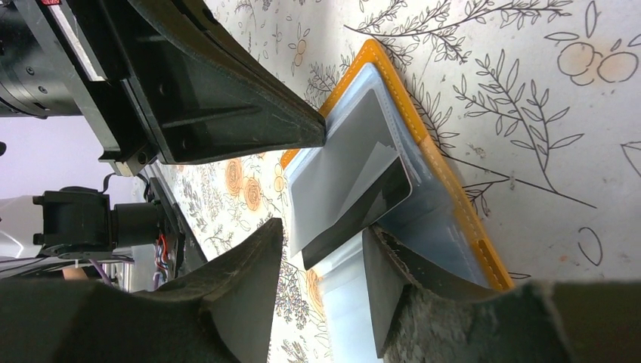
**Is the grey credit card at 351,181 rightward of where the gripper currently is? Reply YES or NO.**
YES

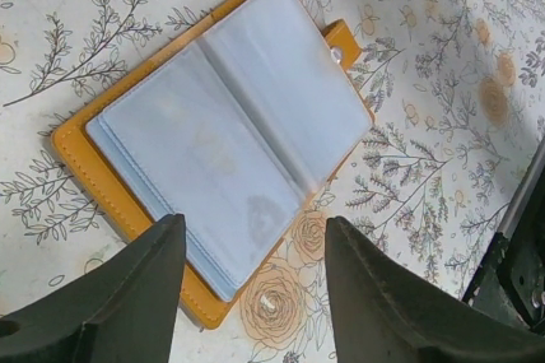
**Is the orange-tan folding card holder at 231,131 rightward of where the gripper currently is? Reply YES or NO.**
NO

